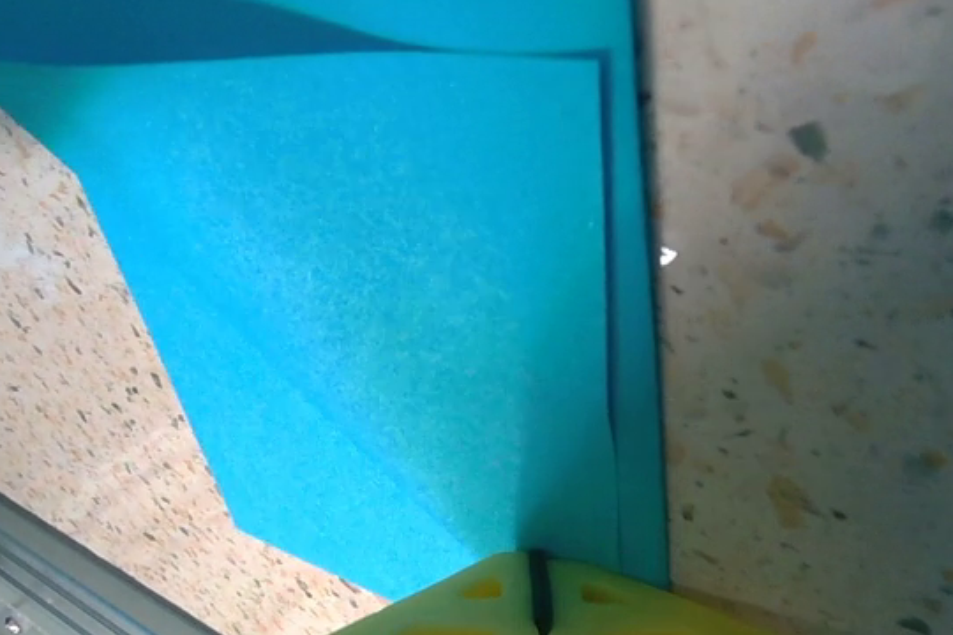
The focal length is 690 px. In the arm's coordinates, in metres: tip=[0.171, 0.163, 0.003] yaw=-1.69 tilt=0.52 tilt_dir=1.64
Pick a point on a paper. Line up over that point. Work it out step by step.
Paper: at (376, 258)
Where the gripper would land: (550, 586)
Error right in the picture ≈ -0.021 m
Error up in the picture ≈ 0.044 m
Picture right, in the arm's axes = (cos(yaw), sin(yaw)) = (cos(-1.69), sin(-1.69)) = (-0.119, -0.993)
Picture up, in the arm's axes = (-sin(yaw), cos(yaw)) = (0.993, -0.119)
Move = error right · picture right + error up · picture up = -0.021 · (-0.119, -0.993) + 0.044 · (0.993, -0.119) = (0.046, 0.016) m
Goal = tip + move = (0.171, 0.163) + (0.046, 0.016) = (0.217, 0.179) m
Length of the move = √(0.046² + 0.016²) = 0.049 m
Already lined up (within 0.02 m)? 0.049 ≥ 0.02, so no
